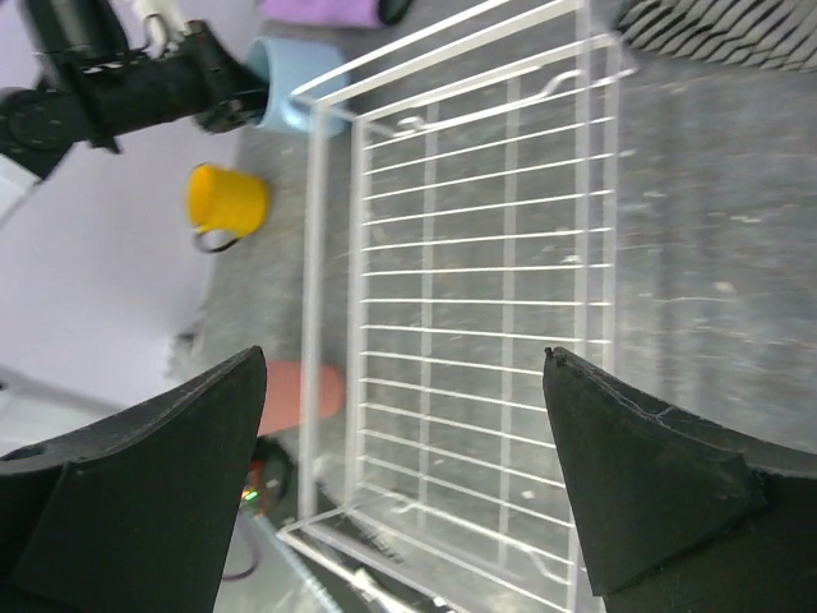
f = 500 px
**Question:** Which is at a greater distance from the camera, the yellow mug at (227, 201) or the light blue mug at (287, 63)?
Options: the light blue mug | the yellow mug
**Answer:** the yellow mug

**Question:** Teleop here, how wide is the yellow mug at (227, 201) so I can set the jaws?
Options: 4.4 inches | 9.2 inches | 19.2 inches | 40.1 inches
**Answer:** 4.4 inches

